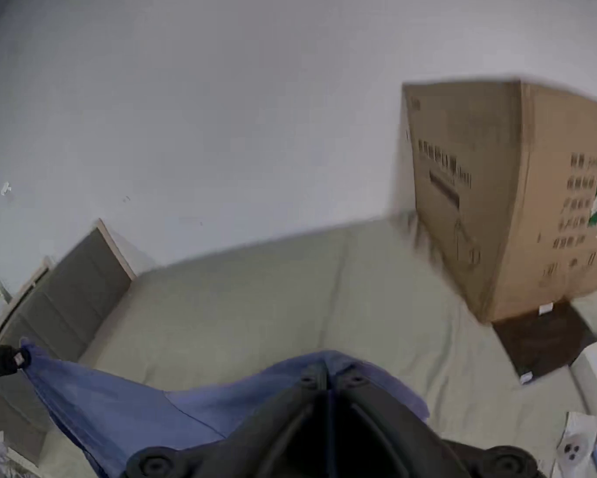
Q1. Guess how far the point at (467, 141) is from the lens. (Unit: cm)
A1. 40.4 centimetres from the camera.

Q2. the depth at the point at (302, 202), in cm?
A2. About 98.0 centimetres.

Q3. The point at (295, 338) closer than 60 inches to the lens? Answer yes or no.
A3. Yes

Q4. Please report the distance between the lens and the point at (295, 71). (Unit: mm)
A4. 731 millimetres.

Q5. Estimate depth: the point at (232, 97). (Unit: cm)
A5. It's 79.3 centimetres away.

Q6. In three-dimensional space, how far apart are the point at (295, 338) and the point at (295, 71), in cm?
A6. About 83.1 centimetres.

